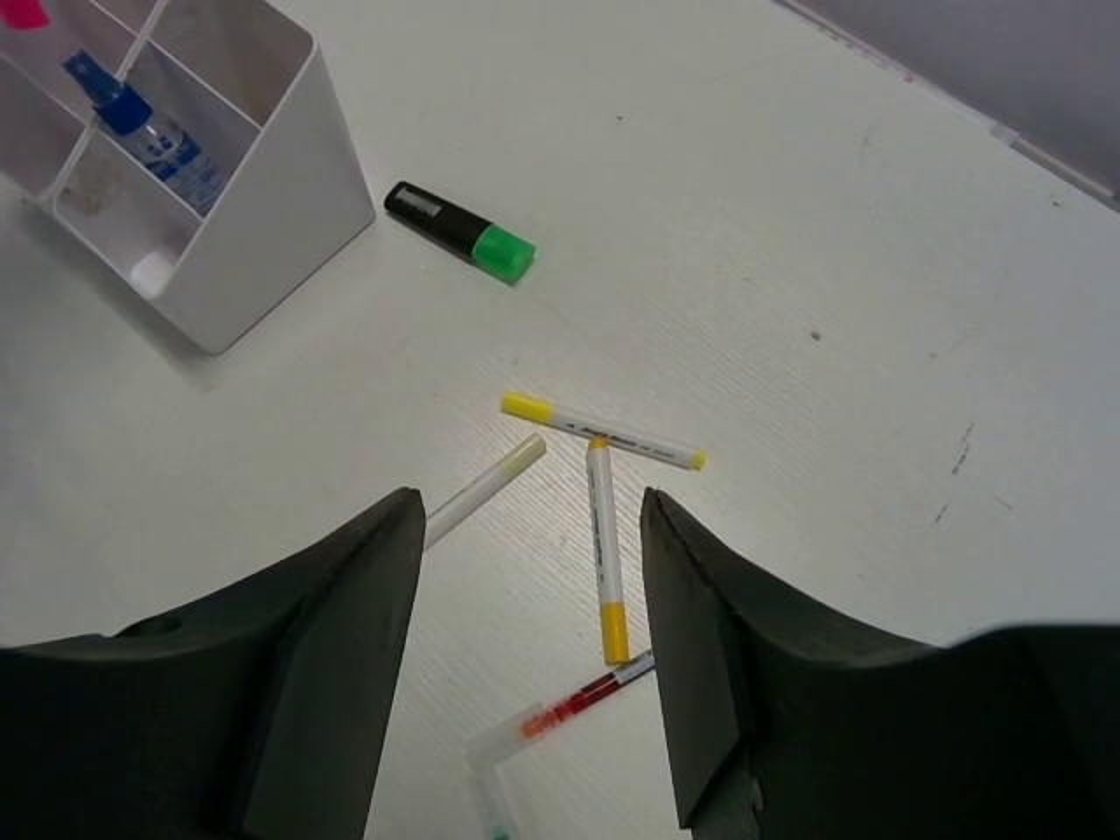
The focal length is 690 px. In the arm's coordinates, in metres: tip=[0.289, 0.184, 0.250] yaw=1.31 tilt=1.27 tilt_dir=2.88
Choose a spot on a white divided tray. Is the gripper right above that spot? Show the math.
White divided tray: pixel (223, 65)
Going straight down, the gripper lands at: (546, 626)
Error right in the image ~ -0.193 m
Error up in the image ~ 0.305 m
Image right, in the arm's axes = (cos(yaw), sin(yaw)) = (cos(1.31), sin(1.31)) = (0.258, 0.966)
Image up, in the arm's axes = (-sin(yaw), cos(yaw)) = (-0.966, 0.258)
Move = error right * image right + error up * image up = -0.193 * (0.258, 0.966) + 0.305 * (-0.966, 0.258) = (-0.344, -0.108) m
Goal = tip + move = (0.289, 0.184) + (-0.344, -0.108) = (-0.055, 0.076) m
Distance to move = sqrt((-0.344)**2 + (-0.108)**2) = 0.361 m
Lined up (within 0.02 m)? 0.361 >= 0.02, so no
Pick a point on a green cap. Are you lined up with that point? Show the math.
Green cap: pixel (503, 254)
Going straight down, the gripper lands at: (546, 626)
Error right in the image ~ -0.030 m
Error up in the image ~ 0.221 m
Image right, in the arm's axes = (cos(yaw), sin(yaw)) = (cos(1.31), sin(1.31)) = (0.258, 0.966)
Image up, in the arm's axes = (-sin(yaw), cos(yaw)) = (-0.966, 0.258)
Move = error right * image right + error up * image up = -0.030 * (0.258, 0.966) + 0.221 * (-0.966, 0.258) = (-0.221, 0.028) m
Goal = tip + move = (0.289, 0.184) + (-0.221, 0.028) = (0.068, 0.212) m
Distance to move = sqrt((-0.221)**2 + 0.028**2) = 0.223 m
Lined up (within 0.02 m)? 0.223 >= 0.02, so no
